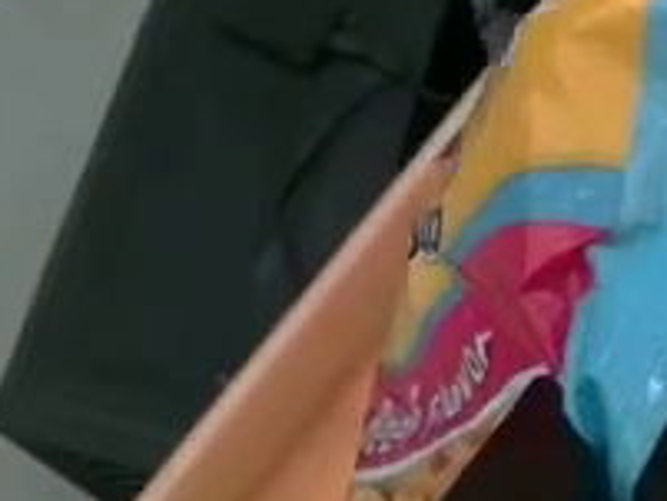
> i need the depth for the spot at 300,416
14.9 inches, roughly.
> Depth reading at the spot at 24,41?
That's 58.2 inches.
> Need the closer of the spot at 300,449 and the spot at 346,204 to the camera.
The spot at 300,449 is closest.
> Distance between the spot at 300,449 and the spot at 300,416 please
About 0.6 inches.
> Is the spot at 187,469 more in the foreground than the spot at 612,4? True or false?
false
